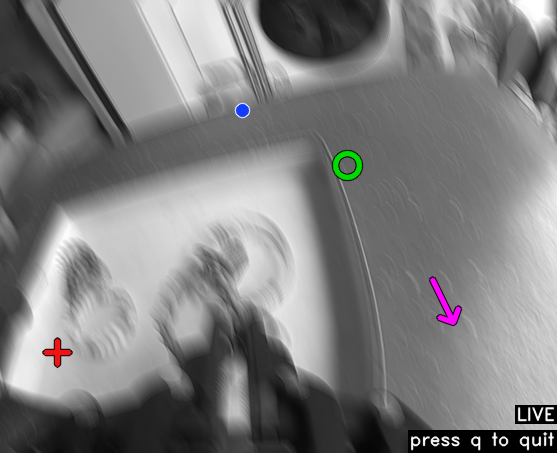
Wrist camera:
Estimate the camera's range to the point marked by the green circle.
28.2 cm
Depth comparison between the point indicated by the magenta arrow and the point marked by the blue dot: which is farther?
The point marked by the blue dot
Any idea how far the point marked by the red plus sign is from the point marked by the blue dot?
35.7 cm
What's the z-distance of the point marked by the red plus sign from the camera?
20.9 cm
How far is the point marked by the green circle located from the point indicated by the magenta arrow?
16.8 cm
